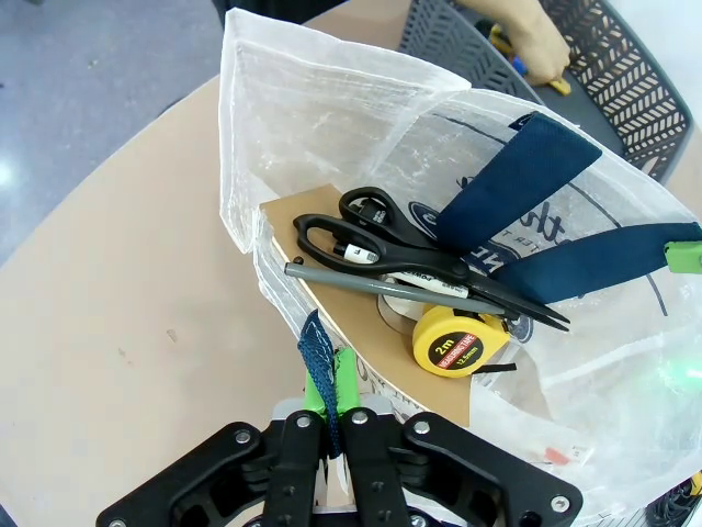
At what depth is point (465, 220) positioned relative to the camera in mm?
226

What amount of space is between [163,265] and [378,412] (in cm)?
30.3

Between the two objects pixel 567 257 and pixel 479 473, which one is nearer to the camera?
pixel 479 473

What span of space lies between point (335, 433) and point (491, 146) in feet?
0.487

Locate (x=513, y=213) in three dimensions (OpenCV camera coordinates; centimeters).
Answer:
(8.9, -3.0, 20.2)

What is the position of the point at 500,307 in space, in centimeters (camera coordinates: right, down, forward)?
(9.5, 2.5, 24.0)

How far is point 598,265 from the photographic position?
198 mm

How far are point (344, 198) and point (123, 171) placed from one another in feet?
0.831

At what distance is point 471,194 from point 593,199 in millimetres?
67

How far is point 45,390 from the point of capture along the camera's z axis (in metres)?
0.317

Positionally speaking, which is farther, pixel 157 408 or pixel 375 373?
pixel 157 408

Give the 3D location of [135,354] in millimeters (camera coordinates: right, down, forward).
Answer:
(-205, 81, 336)

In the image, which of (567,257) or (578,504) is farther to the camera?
(567,257)

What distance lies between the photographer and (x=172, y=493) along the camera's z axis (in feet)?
0.242

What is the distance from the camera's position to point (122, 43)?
1238 mm

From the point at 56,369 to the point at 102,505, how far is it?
0.155 meters

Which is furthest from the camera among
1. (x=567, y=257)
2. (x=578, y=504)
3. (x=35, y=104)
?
(x=35, y=104)

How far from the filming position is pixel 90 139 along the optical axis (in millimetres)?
1197

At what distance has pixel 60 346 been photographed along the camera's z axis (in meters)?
0.325

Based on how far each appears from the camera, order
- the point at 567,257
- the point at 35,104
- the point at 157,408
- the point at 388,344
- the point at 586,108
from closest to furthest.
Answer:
1. the point at 567,257
2. the point at 388,344
3. the point at 157,408
4. the point at 586,108
5. the point at 35,104

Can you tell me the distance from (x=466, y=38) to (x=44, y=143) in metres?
1.602

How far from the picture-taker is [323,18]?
387 millimetres

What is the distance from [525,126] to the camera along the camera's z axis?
0.156 metres
